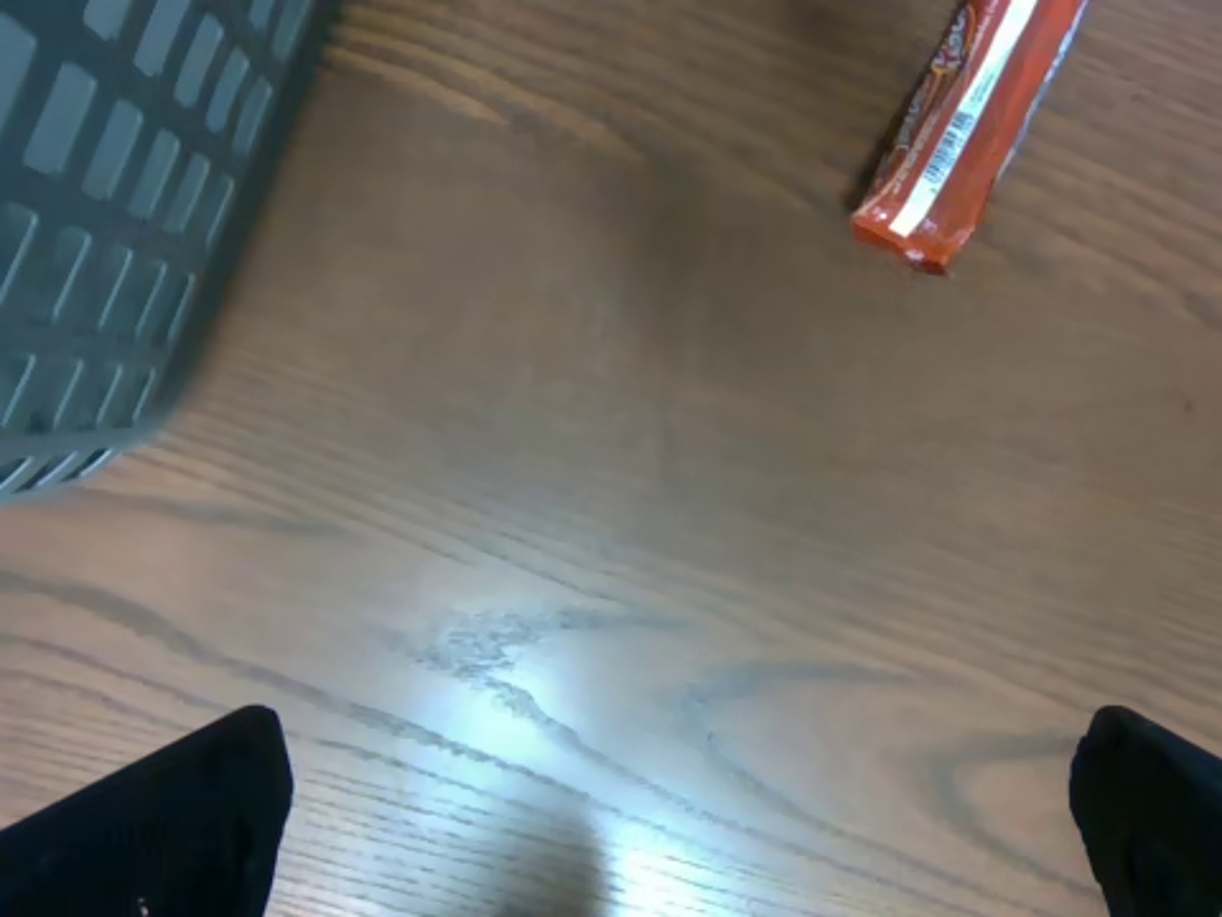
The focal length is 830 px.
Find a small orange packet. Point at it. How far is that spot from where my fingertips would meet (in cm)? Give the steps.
Where the fingertips would meet: pixel (668, 753), depth: about 9.5 cm
Small orange packet: pixel (996, 62), depth: about 32.4 cm
Forward = object depth - fingertip depth = 32.4 - 9.5 = 22.9 cm
Right of the fingertips: about 12.7 cm
Down from the fingertips: about -19.1 cm
Straight-line distance = sqrt(forward^2 + right^2 + down^2) = sqrt(22.9^2 + 12.7^2 + (-19.1)^2) = 32.4 cm
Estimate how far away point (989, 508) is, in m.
0.360
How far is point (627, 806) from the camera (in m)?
0.354
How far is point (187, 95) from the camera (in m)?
0.241
